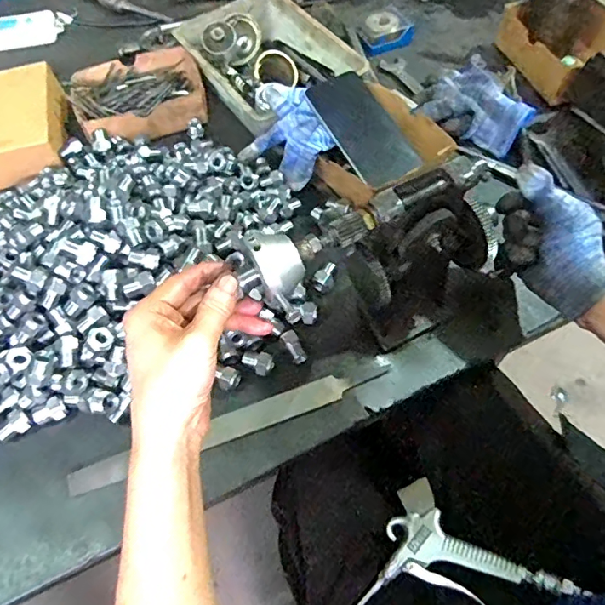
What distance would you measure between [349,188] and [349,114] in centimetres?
10.9

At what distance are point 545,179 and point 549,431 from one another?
10.27 inches

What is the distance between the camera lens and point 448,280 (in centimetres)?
51.3

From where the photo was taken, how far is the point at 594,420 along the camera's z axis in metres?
1.062

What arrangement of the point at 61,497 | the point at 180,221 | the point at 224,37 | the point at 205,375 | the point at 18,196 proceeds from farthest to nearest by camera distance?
the point at 224,37
the point at 18,196
the point at 180,221
the point at 61,497
the point at 205,375

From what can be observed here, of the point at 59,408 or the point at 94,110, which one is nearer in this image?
the point at 59,408

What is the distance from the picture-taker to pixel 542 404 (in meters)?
1.110

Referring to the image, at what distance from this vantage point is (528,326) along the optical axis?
1.662 feet

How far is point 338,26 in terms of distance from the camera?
29.48 inches

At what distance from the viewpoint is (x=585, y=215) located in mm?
415

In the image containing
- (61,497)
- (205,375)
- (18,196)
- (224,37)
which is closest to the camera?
(205,375)

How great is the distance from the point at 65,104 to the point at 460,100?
20.85 inches

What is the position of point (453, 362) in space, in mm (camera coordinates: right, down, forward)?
(144, 56, 487)

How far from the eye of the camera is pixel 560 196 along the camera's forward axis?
1.386 feet

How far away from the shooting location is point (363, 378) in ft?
1.555

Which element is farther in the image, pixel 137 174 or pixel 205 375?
pixel 137 174

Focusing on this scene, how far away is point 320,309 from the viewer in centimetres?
49.4

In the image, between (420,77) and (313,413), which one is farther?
(420,77)

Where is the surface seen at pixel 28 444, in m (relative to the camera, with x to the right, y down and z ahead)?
(-0.249, 0.128, 0.436)

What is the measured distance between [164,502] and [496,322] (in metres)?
0.371

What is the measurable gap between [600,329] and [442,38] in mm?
541

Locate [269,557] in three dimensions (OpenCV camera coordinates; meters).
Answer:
(-0.066, 0.486, 0.962)

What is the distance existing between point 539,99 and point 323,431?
0.549 m
